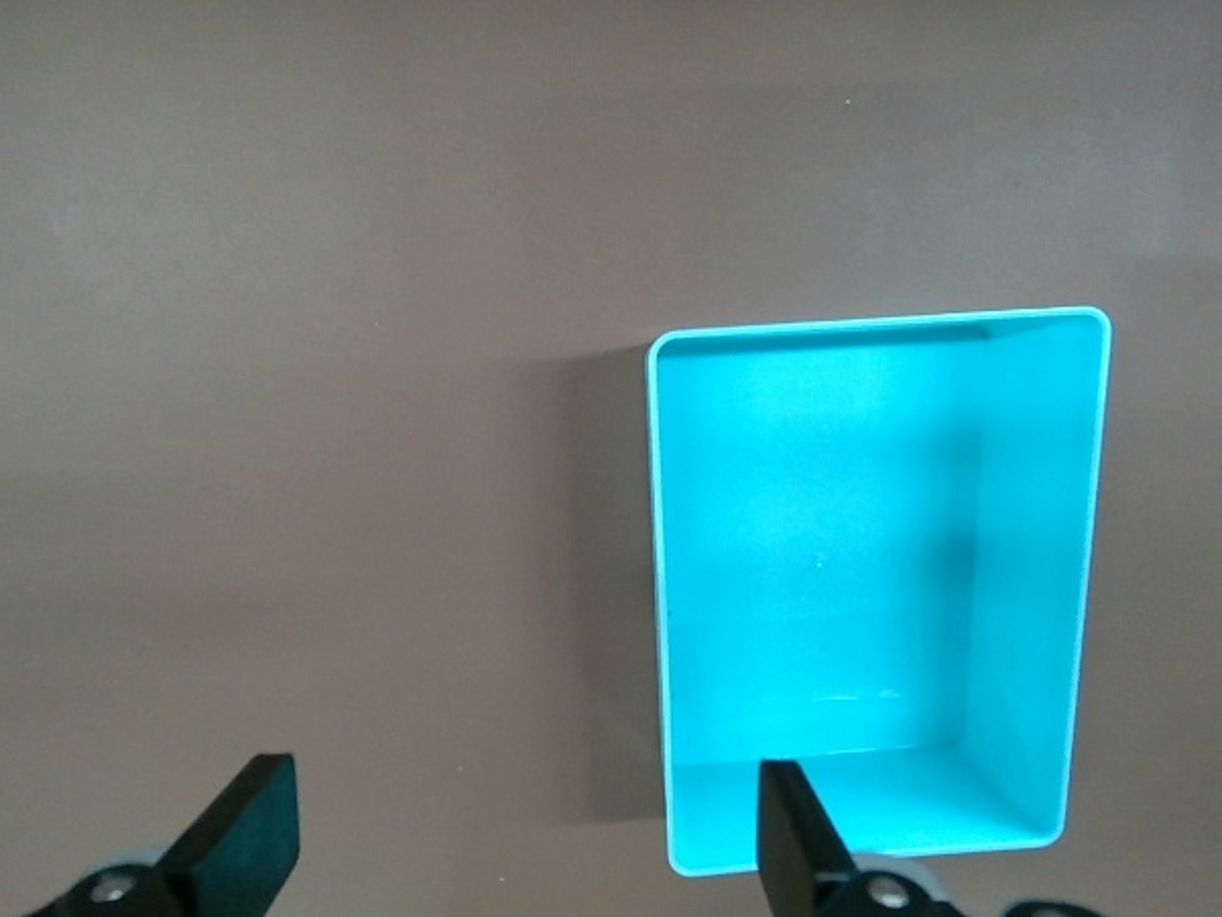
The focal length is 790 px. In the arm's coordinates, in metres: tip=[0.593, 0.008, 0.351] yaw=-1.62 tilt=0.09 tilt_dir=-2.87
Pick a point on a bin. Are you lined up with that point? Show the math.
Bin: at (1072, 610)
Spot straight below the gripper: (548, 476)
Gap right in the picture: about 0.300 m
Gap up in the picture: about -0.070 m
Picture right, in the arm's axes = (cos(yaw), sin(yaw)) = (cos(-1.62), sin(-1.62)) = (-0.049, -0.999)
Picture up, in the arm's axes = (-sin(yaw), cos(yaw)) = (0.999, -0.049)
Move = gap right * picture right + gap up * picture up = 0.300 * (-0.049, -0.999) + (-0.070) * (0.999, -0.049) = (-0.085, -0.296) m
Target = tip + move = (0.593, 0.008) + (-0.085, -0.296) = (0.508, -0.288) m
Length of the move = sqrt((-0.085)^2 + (-0.296)^2) = 0.308 m
Lined up (within 0.02 m)? 0.308 >= 0.02, so no
